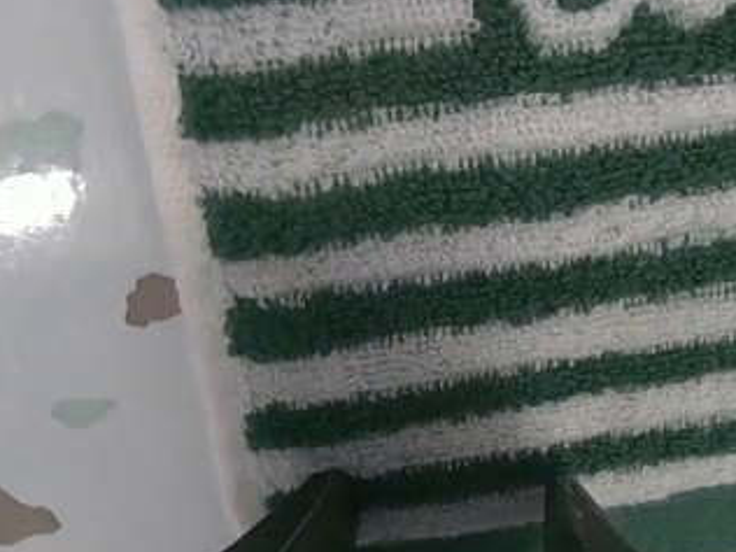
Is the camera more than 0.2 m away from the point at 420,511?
no
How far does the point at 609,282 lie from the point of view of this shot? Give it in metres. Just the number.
0.139
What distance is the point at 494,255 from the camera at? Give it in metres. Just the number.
0.136
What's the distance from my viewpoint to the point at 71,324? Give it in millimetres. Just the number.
136
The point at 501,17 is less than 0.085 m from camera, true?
no
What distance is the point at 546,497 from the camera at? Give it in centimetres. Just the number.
13.9
